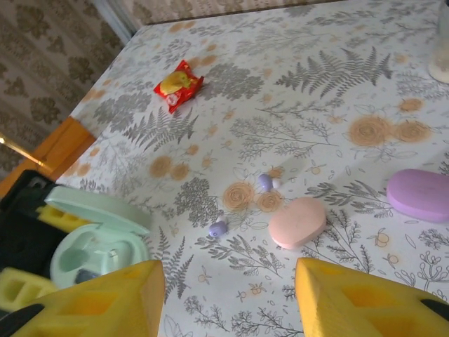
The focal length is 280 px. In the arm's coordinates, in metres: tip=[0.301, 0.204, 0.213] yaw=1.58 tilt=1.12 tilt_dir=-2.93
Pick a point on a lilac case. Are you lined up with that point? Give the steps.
Lilac case: pixel (417, 192)
Spot straight below the gripper: (314, 330)
Offset right in the picture ≈ 0.114 m
Offset up in the picture ≈ 0.098 m
Picture right, in the arm's axes = (cos(yaw), sin(yaw)) = (cos(1.58), sin(1.58)) = (-0.009, 1.000)
Picture up, in the arm's axes = (-sin(yaw), cos(yaw)) = (-1.000, -0.009)
Move = offset right × picture right + offset up × picture up = 0.114 × (-0.009, 1.000) + 0.098 × (-1.000, -0.009) = (-0.099, 0.113) m
Goal = tip + move = (0.301, 0.204) + (-0.099, 0.113) = (0.202, 0.317) m
Length of the move = √((-0.099)² + 0.113²) = 0.150 m
Lined up (within 0.02 m)? 0.150 ≥ 0.02, so no
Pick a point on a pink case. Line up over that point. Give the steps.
Pink case: pixel (298, 222)
Spot straight below the gripper: (314, 330)
Offset right in the picture ≈ 0.007 m (measured in the arm's xy plane; from this camera angle, the point appears left of the landing spot)
Offset up in the picture ≈ 0.090 m
Picture right, in the arm's axes = (cos(yaw), sin(yaw)) = (cos(1.58), sin(1.58)) = (-0.009, 1.000)
Picture up, in the arm's axes = (-sin(yaw), cos(yaw)) = (-1.000, -0.009)
Move = offset right × picture right + offset up × picture up = 0.007 × (-0.009, 1.000) + 0.090 × (-1.000, -0.009) = (-0.090, 0.006) m
Goal = tip + move = (0.301, 0.204) + (-0.090, 0.006) = (0.211, 0.210) m
Length of the move = √((-0.090)² + 0.006²) = 0.090 m
Already lined up (within 0.02 m)? 0.090 ≥ 0.02, so no
